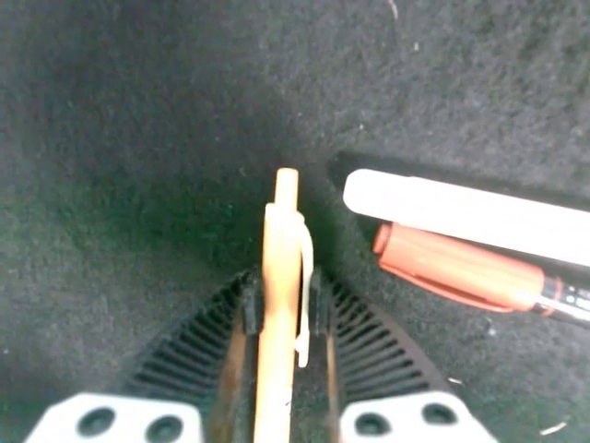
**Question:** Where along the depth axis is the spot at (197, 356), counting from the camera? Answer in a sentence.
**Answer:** Measured from the camera, the spot at (197, 356) is 93 millimetres away.

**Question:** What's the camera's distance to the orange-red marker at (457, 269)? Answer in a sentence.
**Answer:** In camera coordinates, the orange-red marker at (457, 269) has a depth of 111 millimetres.

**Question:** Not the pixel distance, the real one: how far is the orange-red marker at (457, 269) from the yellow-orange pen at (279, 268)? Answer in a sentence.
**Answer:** The vector from the orange-red marker at (457, 269) to the yellow-orange pen at (279, 268) has a length of 49 millimetres.

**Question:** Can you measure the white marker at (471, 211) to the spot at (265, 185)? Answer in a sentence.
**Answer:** Measured in 3D, the distance from the white marker at (471, 211) to the spot at (265, 185) is 57 millimetres.

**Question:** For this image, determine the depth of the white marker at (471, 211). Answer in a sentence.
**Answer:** The distance between the lens and the white marker at (471, 211) is 109 millimetres.

